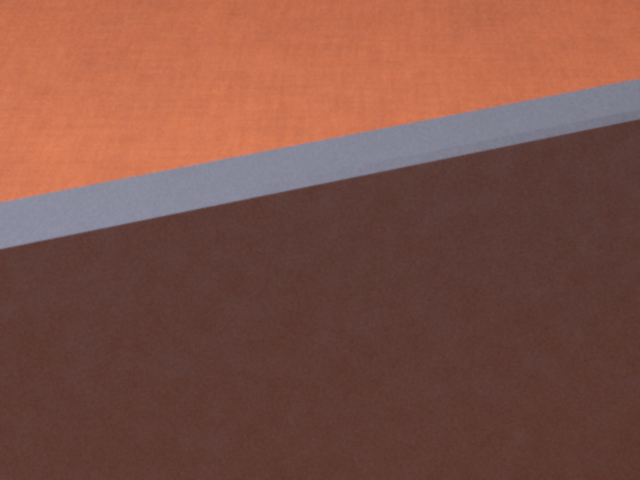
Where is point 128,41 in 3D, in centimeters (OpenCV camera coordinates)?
(-10.4, -10.8, 79.4)

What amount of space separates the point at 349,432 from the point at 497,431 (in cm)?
3.3

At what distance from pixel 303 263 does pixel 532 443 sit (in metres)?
0.09

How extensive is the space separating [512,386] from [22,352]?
0.09 metres

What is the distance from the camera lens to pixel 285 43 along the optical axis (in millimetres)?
786

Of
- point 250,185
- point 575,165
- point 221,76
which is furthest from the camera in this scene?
point 221,76

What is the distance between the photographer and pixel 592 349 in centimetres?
25.7

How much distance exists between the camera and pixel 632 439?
0.29m

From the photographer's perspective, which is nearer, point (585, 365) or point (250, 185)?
point (250, 185)

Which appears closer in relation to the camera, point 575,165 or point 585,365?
point 575,165

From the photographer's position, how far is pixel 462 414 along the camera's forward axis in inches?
10.12

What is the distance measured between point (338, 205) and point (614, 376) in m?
0.09

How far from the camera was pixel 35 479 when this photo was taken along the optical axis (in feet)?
0.73

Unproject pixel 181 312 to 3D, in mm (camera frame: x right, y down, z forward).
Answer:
(-20, 10, 207)

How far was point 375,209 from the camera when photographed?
0.21 metres

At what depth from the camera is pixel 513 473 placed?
0.28 metres

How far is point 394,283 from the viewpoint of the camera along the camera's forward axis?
0.723 feet

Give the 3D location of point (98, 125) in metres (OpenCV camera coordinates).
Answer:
(-0.106, -0.055, 0.700)

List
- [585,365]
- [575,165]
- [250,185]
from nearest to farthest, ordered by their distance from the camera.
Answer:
1. [250,185]
2. [575,165]
3. [585,365]

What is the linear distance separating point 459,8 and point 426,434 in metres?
0.59

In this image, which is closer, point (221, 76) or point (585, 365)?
point (585, 365)

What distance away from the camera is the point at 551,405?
0.874 feet
